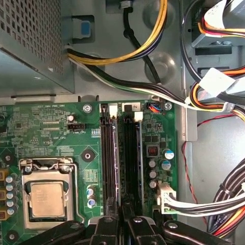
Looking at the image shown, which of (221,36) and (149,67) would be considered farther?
(149,67)

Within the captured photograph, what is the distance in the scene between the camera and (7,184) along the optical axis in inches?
7.01

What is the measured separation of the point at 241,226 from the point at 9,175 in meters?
0.237

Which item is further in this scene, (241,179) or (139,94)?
(139,94)

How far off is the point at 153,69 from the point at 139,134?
68 mm

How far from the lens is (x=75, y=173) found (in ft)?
0.598

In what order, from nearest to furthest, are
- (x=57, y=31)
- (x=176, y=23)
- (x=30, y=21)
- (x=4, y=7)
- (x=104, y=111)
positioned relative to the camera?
(x=4, y=7) → (x=30, y=21) → (x=57, y=31) → (x=104, y=111) → (x=176, y=23)

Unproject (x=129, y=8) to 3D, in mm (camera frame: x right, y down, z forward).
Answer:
(6, -109, 194)

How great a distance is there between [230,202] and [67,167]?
13.1cm

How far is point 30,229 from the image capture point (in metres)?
0.183

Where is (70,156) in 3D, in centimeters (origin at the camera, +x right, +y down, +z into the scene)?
(-4.8, 3.1, 18.4)

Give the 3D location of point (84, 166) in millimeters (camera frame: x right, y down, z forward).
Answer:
(-36, 40, 185)

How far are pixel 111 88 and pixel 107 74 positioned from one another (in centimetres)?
2.0

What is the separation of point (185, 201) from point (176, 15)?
17.8 centimetres

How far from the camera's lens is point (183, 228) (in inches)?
3.94

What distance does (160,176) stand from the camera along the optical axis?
179 mm

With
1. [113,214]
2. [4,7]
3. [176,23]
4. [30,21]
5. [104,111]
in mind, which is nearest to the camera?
[4,7]

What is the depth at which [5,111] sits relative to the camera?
18.3 centimetres

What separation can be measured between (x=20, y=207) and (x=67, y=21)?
17.4cm

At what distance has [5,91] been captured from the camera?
16.1cm

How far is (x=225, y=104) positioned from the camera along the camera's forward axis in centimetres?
15.6

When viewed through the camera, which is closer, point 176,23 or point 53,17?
point 53,17

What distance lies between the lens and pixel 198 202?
0.204m
